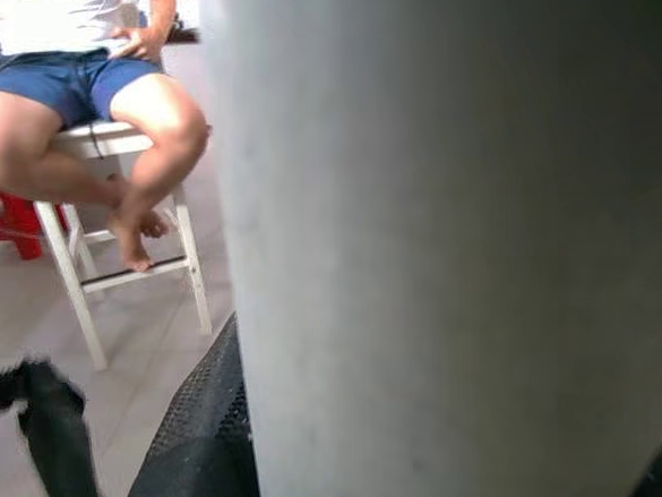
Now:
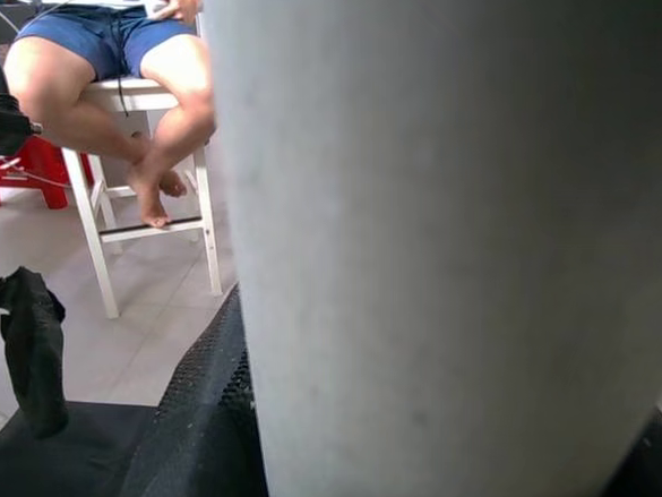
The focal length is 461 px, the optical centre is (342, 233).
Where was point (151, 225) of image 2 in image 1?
[134, 270]
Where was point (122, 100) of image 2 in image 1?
[96, 145]
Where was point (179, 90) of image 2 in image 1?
[152, 130]
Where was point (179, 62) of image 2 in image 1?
[149, 102]
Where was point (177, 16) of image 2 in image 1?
[140, 51]
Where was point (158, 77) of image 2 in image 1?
[130, 119]
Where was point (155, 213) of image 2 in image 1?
[137, 257]
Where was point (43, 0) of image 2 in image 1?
[2, 51]
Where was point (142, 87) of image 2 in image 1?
[114, 131]
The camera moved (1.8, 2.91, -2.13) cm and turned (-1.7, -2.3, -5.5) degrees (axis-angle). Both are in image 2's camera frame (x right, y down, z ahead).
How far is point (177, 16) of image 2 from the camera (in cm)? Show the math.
Same point in image 1: (140, 51)
Lens distortion: small
With the camera's turn undone = (140, 51) rotated by (1.7, 2.3, 5.5) degrees = (178, 20)
Disparity in y = 20 - 16 = 4 px, too small to triangulate
Depth: about 105.9 cm
